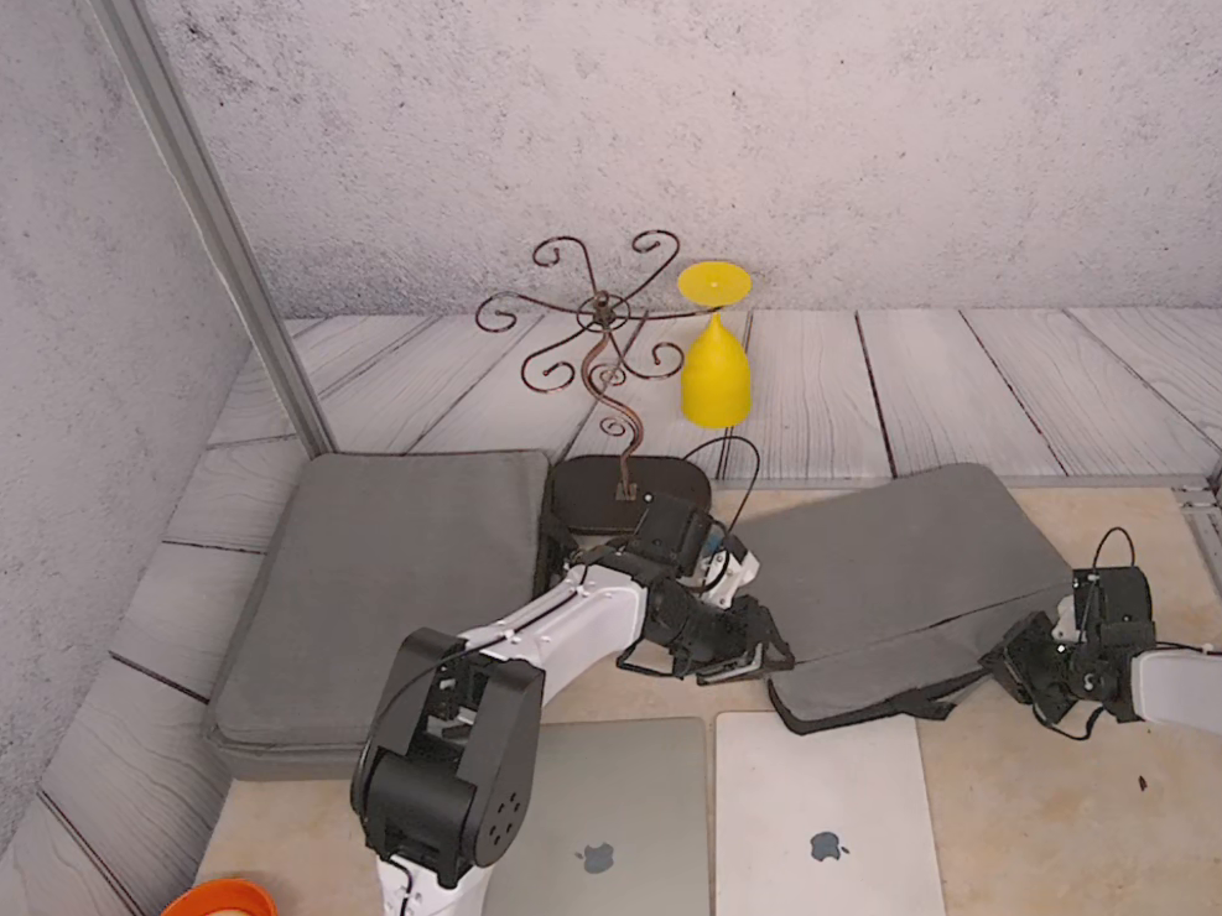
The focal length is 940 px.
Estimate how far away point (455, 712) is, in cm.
60.1
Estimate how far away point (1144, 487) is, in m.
1.25
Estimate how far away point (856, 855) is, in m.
0.90
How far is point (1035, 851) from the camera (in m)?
0.92
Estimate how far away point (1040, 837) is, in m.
0.92
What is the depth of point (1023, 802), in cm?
94.7
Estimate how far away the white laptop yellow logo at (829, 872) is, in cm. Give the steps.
Real size ≈ 21.5 cm
Edge pixels: (716, 872), (942, 872)
Size in pixels = 942 - 716 = 226 px
Distance from the camera = focal length × real size / size in pixels = 940 × 21.5 / 226 = 89.4 cm
